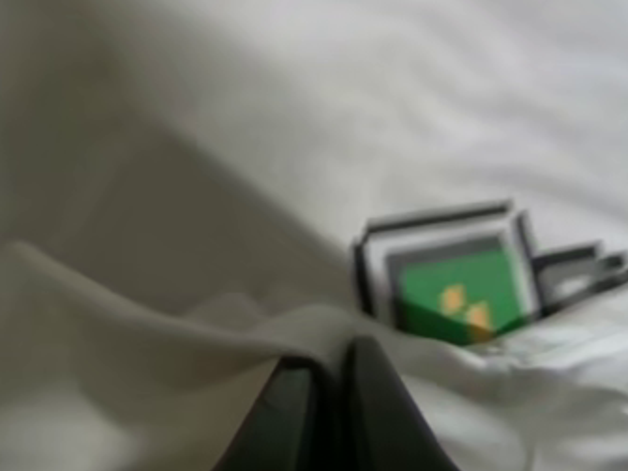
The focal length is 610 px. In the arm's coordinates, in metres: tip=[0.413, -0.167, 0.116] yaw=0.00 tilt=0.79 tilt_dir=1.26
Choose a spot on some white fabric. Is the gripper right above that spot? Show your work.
White fabric: pixel (593, 19)
Spot straight below the gripper: (212, 347)
Offset right in the image ≈ 0.173 m
Offset up in the image ≈ 0.150 m
Image right, in the arm's axes = (cos(yaw), sin(yaw)) = (cos(0.00), sin(0.00)) = (1.000, 0.000)
Image up, in the arm's axes = (-sin(yaw), cos(yaw)) = (0.000, 1.000)
Move = offset right × image right + offset up × image up = 0.173 × (1.000, 0.000) + 0.150 × (0.000, 1.000) = (0.173, 0.150) m
Target = tip + move = (0.413, -0.167) + (0.173, 0.150) = (0.586, -0.017) m
Length of the move = √(0.173² + 0.150²) = 0.229 m
Lined up (within 0.02 m)? 0.229 ≥ 0.02, so no
